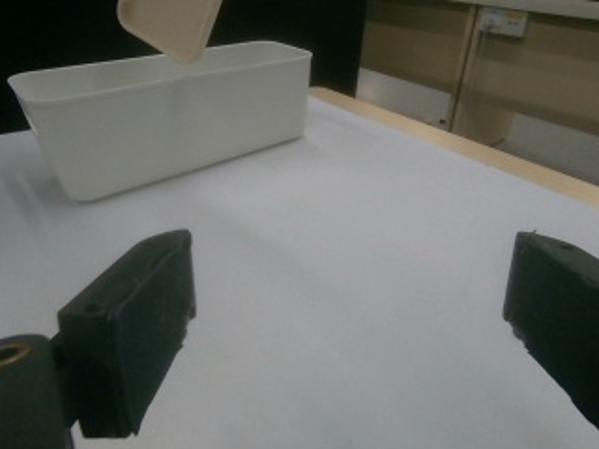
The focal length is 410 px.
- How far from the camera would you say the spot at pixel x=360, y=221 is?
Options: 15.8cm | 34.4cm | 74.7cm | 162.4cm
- 34.4cm
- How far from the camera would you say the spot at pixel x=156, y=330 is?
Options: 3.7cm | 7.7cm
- 7.7cm
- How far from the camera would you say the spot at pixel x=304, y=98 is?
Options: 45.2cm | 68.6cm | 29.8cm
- 45.2cm
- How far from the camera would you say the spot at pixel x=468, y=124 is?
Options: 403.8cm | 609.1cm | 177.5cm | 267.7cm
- 177.5cm
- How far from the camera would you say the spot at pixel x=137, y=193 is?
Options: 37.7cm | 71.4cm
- 37.7cm
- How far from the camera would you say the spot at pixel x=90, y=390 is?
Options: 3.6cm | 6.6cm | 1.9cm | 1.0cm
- 6.6cm
